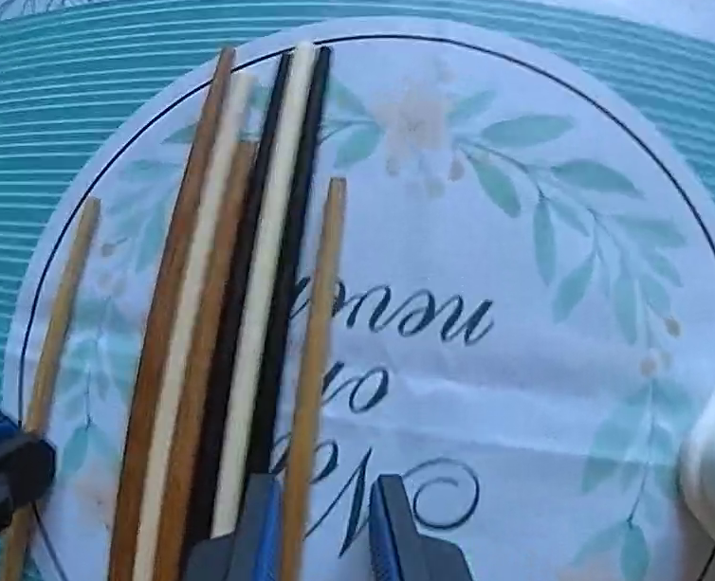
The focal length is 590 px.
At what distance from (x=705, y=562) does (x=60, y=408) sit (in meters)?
0.171

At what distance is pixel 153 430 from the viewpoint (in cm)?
13.1

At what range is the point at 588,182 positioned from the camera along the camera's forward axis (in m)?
0.132

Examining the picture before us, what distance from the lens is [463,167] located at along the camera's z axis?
13.7 centimetres

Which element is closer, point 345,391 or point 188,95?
point 345,391

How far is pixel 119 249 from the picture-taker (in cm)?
14.4

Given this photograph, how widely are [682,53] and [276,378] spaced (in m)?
0.141

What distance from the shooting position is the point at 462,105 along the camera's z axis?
0.139 meters

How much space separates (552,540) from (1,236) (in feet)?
0.564

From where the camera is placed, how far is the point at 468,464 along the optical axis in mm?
124

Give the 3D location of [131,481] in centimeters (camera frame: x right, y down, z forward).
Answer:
(-5.5, 4.6, 12.9)

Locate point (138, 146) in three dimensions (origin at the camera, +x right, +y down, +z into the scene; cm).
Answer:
(-6.0, -4.1, 14.9)

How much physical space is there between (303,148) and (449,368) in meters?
0.064

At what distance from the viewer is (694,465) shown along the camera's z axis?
4.45 inches

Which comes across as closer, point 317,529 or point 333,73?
point 317,529

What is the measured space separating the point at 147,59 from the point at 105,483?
121 millimetres

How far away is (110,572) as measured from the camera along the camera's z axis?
0.125 metres

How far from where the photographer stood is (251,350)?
0.131m

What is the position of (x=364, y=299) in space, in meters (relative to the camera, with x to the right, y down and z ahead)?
(0.002, 0.002, 0.134)

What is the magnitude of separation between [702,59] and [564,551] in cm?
13.6

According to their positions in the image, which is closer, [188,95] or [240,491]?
[240,491]
